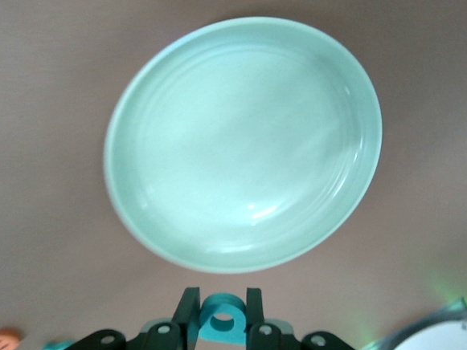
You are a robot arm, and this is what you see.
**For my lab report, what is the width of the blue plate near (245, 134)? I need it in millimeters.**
195 millimeters

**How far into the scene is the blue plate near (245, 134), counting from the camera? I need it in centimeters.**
23.0 centimeters

